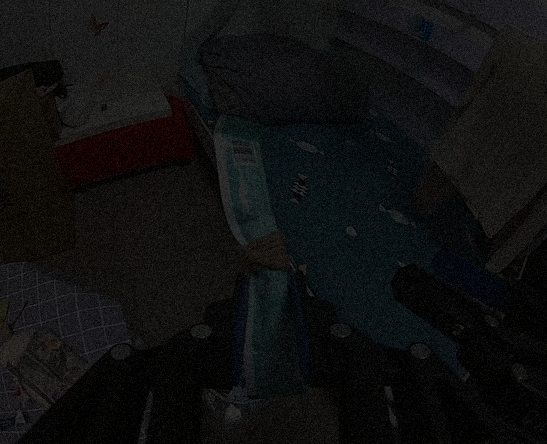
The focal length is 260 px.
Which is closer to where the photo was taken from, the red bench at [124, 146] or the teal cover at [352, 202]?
the teal cover

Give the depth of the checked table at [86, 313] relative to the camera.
30.0 centimetres

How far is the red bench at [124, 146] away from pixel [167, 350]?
143.1 centimetres

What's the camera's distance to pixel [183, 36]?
119.9 centimetres

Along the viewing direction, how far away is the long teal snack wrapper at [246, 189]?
13.2 centimetres

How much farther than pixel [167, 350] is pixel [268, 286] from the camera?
4.6 centimetres

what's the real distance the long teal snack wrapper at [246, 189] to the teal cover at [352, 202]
89.9 centimetres

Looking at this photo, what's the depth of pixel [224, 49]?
119.7 centimetres

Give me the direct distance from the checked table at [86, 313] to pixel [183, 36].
153.6 centimetres

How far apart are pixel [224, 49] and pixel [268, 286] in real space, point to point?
147.7 centimetres

